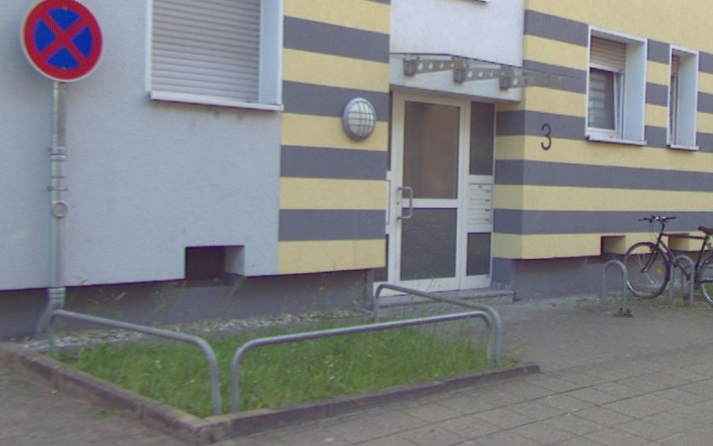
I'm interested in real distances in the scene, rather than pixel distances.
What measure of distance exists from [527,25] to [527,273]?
277cm

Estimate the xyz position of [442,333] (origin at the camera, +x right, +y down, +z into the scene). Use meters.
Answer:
(0.72, 0.89, 7.06)

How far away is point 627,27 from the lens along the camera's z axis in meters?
10.8

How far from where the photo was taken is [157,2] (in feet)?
23.0

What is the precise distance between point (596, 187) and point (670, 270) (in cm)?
131

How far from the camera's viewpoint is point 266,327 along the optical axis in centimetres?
696

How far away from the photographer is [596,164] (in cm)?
1047

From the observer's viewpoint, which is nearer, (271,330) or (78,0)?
(78,0)

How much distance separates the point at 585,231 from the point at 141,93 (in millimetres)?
5975

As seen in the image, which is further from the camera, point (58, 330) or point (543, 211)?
point (543, 211)

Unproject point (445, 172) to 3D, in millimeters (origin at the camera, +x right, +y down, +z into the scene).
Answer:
(1120, -607, 10530)

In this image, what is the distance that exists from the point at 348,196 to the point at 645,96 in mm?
5224

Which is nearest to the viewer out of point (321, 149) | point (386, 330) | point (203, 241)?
point (386, 330)

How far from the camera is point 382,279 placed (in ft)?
29.3

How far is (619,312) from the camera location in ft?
29.6

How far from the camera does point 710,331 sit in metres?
8.05

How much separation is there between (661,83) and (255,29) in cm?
624

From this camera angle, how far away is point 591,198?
1046 cm

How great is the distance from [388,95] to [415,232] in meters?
1.53

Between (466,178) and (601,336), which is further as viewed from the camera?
(466,178)

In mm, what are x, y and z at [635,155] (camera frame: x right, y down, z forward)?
(3664, -860, 11022)

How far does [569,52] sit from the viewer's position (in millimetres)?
10005

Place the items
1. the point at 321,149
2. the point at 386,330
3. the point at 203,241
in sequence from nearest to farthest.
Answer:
1. the point at 386,330
2. the point at 203,241
3. the point at 321,149
